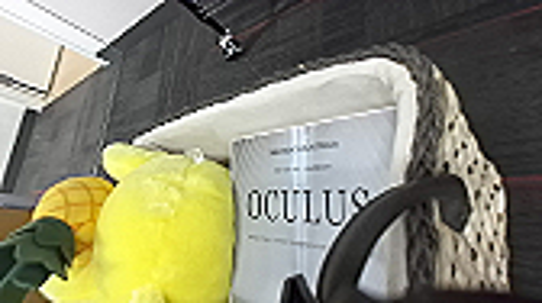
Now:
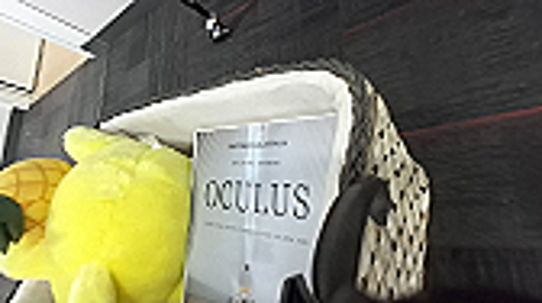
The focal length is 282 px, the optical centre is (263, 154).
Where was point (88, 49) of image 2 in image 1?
[101, 56]
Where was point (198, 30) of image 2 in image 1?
[211, 46]
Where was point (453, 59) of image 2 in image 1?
[500, 101]
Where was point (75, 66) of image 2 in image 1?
[89, 72]
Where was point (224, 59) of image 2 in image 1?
[236, 78]
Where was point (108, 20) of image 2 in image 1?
[123, 29]
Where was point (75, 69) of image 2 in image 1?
[88, 75]
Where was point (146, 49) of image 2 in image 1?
[159, 61]
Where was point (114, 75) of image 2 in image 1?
[125, 85]
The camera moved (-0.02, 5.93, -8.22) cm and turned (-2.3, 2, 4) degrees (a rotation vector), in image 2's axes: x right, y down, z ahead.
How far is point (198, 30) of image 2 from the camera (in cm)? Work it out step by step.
Match in image 1: (211, 46)
Lens distortion: small
Without the rotation = (211, 46) rotated by (2.3, -2, -4) degrees = (192, 36)
Parallax in x = 192 - 198 = -6 px, too small to triangulate
Depth ≈ 122.9 cm
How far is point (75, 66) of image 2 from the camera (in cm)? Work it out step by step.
Match in image 1: (89, 72)
Lens distortion: small
Without the rotation = (89, 72) rotated by (2.3, -2, -4) degrees = (67, 71)
Parallax in x = 67 - 75 = -8 px, too small to triangulate
Depth ≈ 207.6 cm
